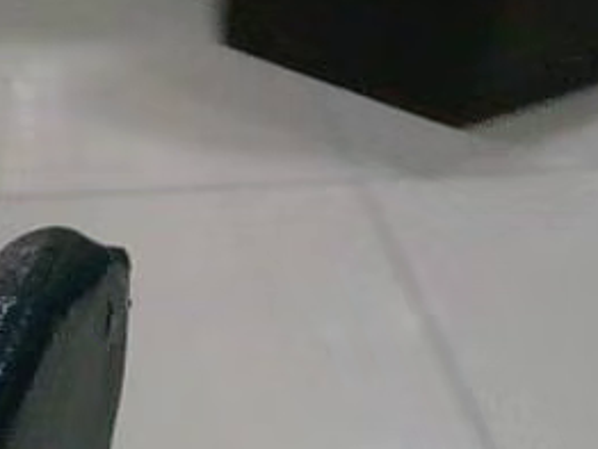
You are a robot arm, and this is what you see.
hey which is further back, the spot at [425, 219] or the spot at [482, 411] -> The spot at [425, 219]
I'm wondering how far the spot at [359, 313] is from the spot at [494, 345]. No need to be exact. -> 135 mm
Give the depth of the spot at [457, 379] relative to the camera. No need to be exact. -> 869 mm
Find the distance between the spot at [39, 311] and the camera. No need to be exact. -> 76 mm
